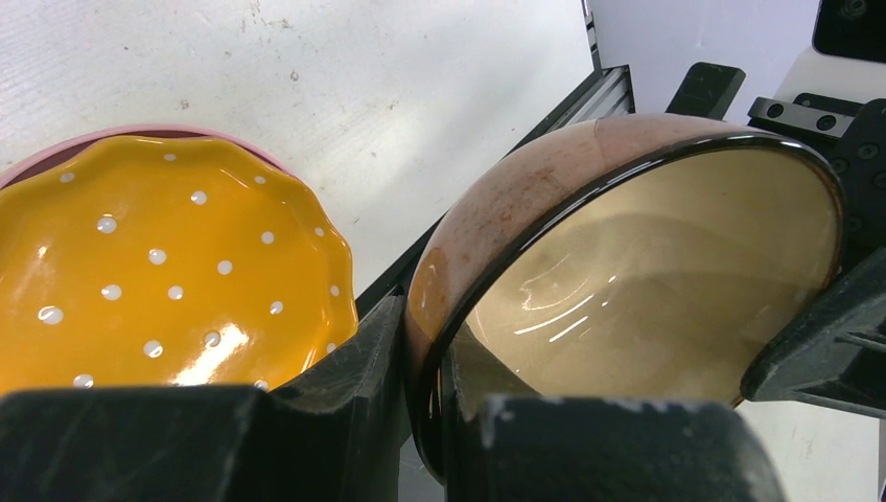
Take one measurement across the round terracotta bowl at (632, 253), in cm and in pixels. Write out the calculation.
Actual size ≈ 12.3 cm
Opposite edges: (406, 315), (841, 225)
Size in the image = √((841 − 406)² + (315 − 225)²) = 444 px
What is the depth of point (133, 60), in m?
0.253
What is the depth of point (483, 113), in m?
0.467
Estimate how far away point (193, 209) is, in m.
0.247
